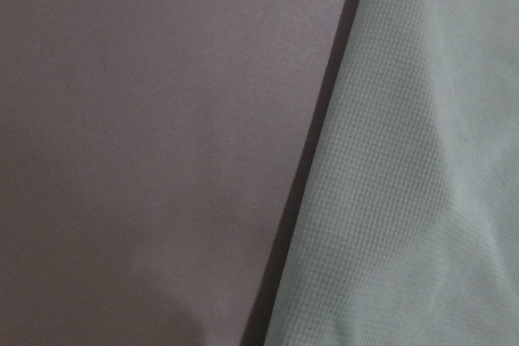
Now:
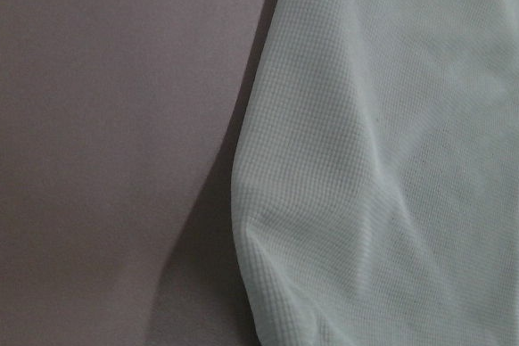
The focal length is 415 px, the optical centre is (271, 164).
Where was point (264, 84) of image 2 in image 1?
[343, 105]
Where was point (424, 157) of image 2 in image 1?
[503, 178]
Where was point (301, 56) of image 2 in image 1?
[382, 75]
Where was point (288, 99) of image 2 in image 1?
[368, 121]
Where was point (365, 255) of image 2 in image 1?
[444, 284]
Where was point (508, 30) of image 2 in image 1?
out of view
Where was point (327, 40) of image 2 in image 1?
[409, 58]
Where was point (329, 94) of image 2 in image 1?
[410, 115]
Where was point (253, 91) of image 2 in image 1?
[331, 112]
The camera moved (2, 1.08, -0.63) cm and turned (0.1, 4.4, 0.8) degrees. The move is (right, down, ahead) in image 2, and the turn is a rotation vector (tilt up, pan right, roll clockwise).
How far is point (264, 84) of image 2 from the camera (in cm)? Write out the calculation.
Same point in image 1: (343, 105)
Lens distortion: small
Without the rotation = (343, 105) rotated by (-0.1, -4.4, -0.8) degrees = (310, 106)
Parallax in x = 310 - 264 = 46 px
Pixels from centre = 310 - 271 = 39 px
Depth = (focal length * move right - pixels from centre * move ahead) / parallax = (415 * 2 - 39 * (-0.63)) / 46 = (830 - (-24.57)) / 46 = 854.57 / 46 = 18.6 cm
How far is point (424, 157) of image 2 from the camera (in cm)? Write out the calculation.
Same point in image 1: (503, 178)
Lens distortion: small
Without the rotation = (503, 178) rotated by (-0.1, -4.4, -0.8) degrees = (463, 175)
Parallax in x = 463 - 424 = 39 px
Pixels from centre = 463 - 271 = 192 px
Depth = (focal length * move right - pixels from centre * move ahead) / parallax = (415 * 2 - 192 * (-0.63)) / 39 = (830 - (-120.96)) / 39 = 950.96 / 39 = 24.4 cm
